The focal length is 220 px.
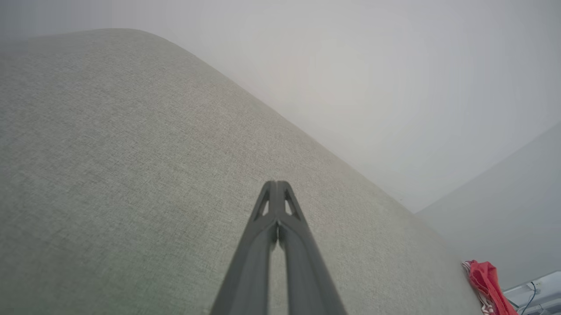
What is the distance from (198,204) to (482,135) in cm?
83.1

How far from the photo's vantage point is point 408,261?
33.0cm

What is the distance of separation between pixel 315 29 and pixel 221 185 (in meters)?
0.471

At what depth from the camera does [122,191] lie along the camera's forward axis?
170 millimetres

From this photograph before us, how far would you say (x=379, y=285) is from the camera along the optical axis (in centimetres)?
26.0

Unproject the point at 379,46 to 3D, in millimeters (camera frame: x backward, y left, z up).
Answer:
(-526, -250, 258)

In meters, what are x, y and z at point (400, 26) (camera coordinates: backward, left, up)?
(-0.492, -0.284, 0.290)

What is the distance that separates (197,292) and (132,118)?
177 mm

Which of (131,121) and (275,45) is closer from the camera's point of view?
(131,121)

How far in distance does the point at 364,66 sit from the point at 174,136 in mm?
512

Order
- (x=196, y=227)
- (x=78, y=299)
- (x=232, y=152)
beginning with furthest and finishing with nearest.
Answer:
(x=232, y=152) > (x=196, y=227) > (x=78, y=299)

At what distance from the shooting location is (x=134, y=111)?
228mm

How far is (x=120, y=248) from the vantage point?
0.487 ft

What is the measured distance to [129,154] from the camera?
0.193 metres

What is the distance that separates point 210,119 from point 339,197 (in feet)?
0.738

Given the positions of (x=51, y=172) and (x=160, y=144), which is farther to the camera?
(x=160, y=144)

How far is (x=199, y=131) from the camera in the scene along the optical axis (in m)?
0.262

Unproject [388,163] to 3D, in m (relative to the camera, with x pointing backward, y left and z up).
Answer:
(-0.721, -0.371, -0.045)

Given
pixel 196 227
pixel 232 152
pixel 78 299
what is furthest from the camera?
pixel 232 152

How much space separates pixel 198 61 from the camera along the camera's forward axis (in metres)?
0.422

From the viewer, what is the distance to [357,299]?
23.0 cm

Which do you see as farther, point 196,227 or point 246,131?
point 246,131

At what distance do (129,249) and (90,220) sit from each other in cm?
3.3
